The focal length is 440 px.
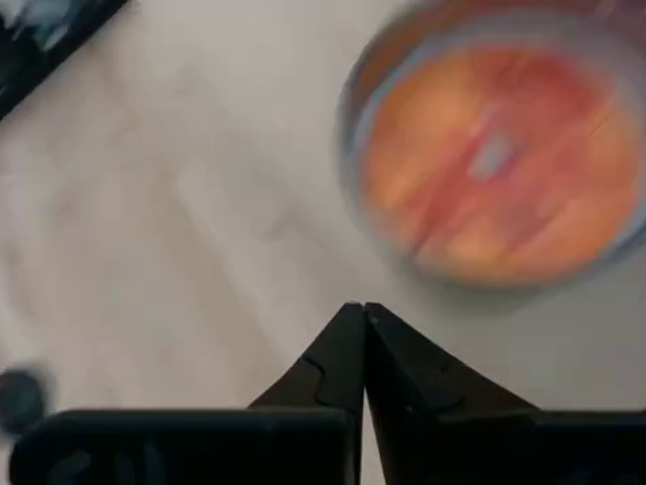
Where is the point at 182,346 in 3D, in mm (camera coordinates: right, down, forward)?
(-119, 88, 363)

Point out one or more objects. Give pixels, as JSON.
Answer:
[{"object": "orange jar", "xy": [517, 162]}]

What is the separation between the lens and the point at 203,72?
419 millimetres

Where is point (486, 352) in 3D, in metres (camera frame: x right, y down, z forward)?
(0.113, 0.076, 0.301)

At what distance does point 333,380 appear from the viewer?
6.5 centimetres

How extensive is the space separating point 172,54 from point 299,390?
1.483ft

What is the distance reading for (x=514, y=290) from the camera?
306mm

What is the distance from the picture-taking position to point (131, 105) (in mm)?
435

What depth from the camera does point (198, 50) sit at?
42.7 centimetres

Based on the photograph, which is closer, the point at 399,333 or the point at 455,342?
the point at 399,333

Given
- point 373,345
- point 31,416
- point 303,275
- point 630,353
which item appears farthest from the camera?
point 31,416

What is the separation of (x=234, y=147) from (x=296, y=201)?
0.269 ft

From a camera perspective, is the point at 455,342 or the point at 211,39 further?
the point at 211,39

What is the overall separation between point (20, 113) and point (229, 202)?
29.1 cm

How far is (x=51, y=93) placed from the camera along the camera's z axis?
0.468m

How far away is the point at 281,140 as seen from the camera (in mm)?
380

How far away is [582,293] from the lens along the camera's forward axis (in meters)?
0.294

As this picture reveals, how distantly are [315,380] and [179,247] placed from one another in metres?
0.344
